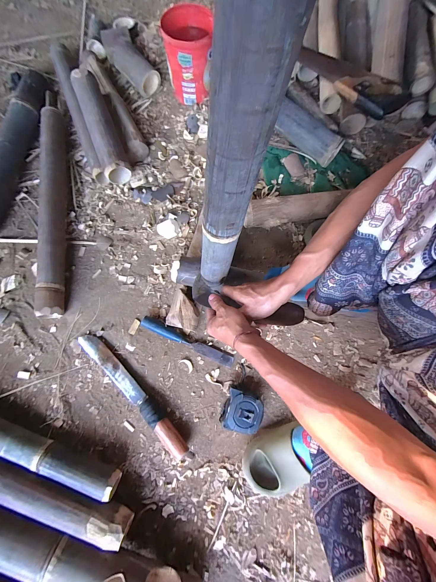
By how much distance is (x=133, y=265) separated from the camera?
59.5cm

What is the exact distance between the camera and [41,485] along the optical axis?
0.433 metres

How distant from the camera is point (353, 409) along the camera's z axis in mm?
256

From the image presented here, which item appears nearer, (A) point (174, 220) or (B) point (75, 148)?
(A) point (174, 220)

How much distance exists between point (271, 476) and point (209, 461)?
13.0 cm

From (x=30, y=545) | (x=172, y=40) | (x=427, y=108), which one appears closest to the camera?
(x=30, y=545)

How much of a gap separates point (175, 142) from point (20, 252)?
521 mm

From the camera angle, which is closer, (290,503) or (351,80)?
(290,503)

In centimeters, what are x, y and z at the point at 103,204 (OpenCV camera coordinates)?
(-31.5, -23.8, 63.1)

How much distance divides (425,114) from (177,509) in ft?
3.931

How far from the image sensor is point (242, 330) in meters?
0.353

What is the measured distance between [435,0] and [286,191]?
0.712 meters

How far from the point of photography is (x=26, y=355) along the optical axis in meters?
0.542

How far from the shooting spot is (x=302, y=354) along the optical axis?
21.31 inches

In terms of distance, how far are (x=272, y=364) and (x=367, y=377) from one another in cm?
36.3

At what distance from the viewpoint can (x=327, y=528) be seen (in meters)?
0.323

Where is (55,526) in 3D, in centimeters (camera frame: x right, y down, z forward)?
(-29.0, 42.1, 41.1)

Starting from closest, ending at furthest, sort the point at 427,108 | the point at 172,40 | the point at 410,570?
the point at 410,570, the point at 172,40, the point at 427,108

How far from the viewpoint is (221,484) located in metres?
0.478

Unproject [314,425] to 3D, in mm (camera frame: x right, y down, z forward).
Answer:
(110, 153, 261)

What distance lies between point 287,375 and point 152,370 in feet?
1.132

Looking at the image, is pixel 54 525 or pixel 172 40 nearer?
pixel 54 525

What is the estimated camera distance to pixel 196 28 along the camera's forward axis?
2.023 feet
